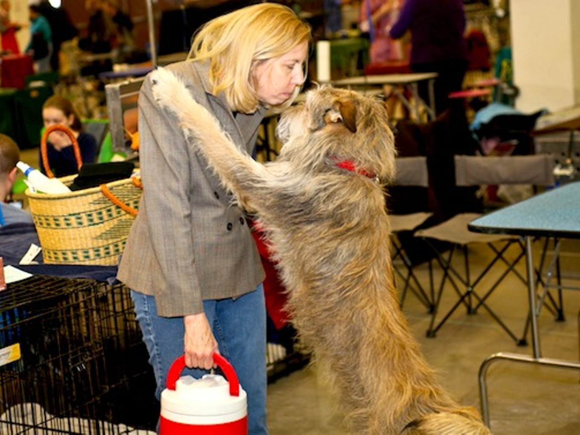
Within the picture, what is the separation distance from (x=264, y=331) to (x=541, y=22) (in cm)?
617

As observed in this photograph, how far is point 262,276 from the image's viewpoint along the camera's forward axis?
2.72 metres

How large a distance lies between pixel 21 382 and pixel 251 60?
1662 mm

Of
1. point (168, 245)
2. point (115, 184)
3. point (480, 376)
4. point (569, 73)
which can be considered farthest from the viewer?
point (569, 73)

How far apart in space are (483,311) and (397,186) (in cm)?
98

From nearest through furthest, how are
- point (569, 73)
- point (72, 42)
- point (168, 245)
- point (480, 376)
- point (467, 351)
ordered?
point (168, 245) → point (480, 376) → point (467, 351) → point (569, 73) → point (72, 42)

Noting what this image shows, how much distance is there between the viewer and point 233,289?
2600 mm

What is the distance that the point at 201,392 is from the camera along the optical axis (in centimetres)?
249

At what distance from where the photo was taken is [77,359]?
3.27 m

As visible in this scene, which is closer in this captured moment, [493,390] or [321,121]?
[321,121]

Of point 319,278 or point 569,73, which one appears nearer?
point 319,278

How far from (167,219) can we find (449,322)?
10.9 feet

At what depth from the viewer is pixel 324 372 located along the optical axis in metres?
2.75

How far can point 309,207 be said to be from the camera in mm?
2659

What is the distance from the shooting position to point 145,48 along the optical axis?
1496cm

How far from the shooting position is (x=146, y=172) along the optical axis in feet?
8.05

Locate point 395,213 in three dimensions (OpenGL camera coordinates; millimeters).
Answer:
(672, 27, -6225)

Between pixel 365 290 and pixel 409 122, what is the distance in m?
3.91

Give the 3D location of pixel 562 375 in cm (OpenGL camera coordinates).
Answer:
(130, -75, -465)

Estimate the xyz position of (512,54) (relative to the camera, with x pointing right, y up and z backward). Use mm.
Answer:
(1974, 1444, -8684)

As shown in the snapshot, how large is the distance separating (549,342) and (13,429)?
273 centimetres

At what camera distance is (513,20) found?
328 inches

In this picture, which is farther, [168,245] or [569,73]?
[569,73]
